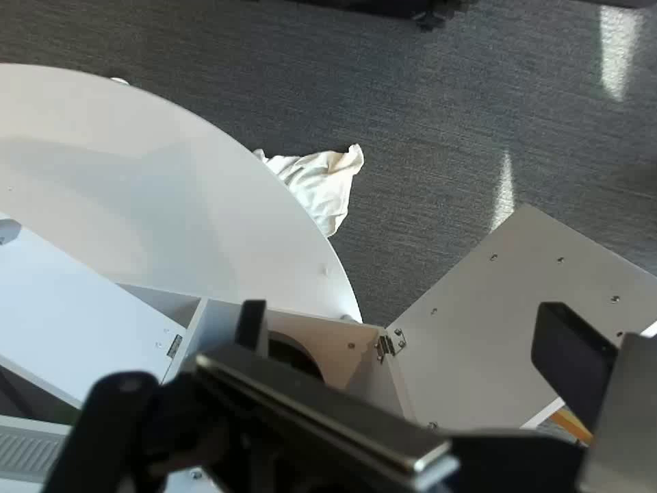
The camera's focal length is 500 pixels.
Does the spot at pixel 9,156 appear closer to the camera than the spot at pixel 618,180 in this picture? yes
Give the 3D distance separating the spot at pixel 9,156 and the spot at pixel 468,148. Best guess: 125.5 cm.
Between the spot at pixel 468,148 and the spot at pixel 303,303, which is nearer the lens? Should be the spot at pixel 303,303.
What's the as-the-crow-flies distance from the spot at pixel 387,296 to the spot at pixel 81,388? Around 138.1 cm.
Depth to the spot at pixel 355,393, please. 74.1 cm or so.
